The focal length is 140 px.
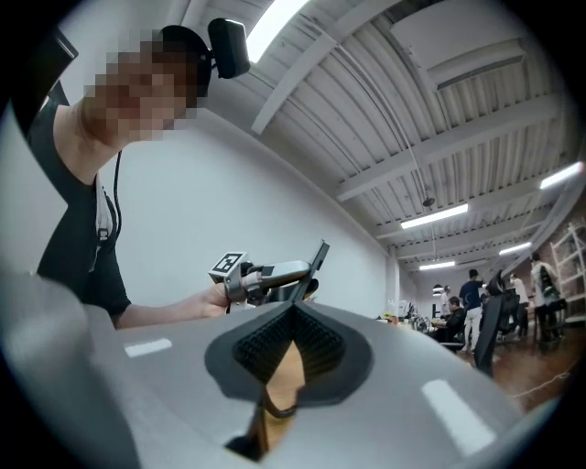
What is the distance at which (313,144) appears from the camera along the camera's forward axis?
74.03 inches

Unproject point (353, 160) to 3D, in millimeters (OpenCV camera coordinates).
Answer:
(947, -1159, 1961)

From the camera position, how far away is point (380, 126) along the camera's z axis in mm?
1371

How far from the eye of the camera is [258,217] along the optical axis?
1.499 meters

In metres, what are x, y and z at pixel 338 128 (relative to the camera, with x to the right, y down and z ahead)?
(0.598, -1.431, 1.579)

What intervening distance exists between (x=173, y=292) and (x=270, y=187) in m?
1.512

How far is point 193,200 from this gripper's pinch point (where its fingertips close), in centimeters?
142.5

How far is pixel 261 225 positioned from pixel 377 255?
3.159 meters

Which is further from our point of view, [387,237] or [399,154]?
[387,237]

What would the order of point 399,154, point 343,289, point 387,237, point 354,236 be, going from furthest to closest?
point 387,237 > point 354,236 > point 343,289 > point 399,154

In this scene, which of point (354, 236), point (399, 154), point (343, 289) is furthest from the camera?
point (354, 236)

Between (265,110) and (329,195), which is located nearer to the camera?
(265,110)

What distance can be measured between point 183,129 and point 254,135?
88.0 centimetres

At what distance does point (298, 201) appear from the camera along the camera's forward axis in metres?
1.929

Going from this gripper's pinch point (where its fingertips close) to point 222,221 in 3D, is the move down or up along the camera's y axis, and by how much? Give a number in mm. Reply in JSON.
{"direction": "up", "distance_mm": 170}

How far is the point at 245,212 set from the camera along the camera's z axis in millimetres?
1418

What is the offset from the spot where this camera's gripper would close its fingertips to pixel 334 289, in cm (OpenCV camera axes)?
(62.5, 80.7, 189.6)

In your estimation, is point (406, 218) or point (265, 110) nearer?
point (265, 110)

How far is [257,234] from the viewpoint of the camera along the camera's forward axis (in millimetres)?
1450

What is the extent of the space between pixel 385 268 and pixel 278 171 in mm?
3739

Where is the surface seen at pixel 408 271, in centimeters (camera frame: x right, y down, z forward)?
(438.6, 147.1, 432.0)

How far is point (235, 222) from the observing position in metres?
1.331

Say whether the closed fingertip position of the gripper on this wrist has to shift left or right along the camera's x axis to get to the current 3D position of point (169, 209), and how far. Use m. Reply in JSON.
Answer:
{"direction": "left", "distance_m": 1.095}

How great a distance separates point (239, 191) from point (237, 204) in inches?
6.23

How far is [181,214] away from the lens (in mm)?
1030

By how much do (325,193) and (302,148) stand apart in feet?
2.671

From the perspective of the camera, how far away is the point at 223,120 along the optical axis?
4.464ft
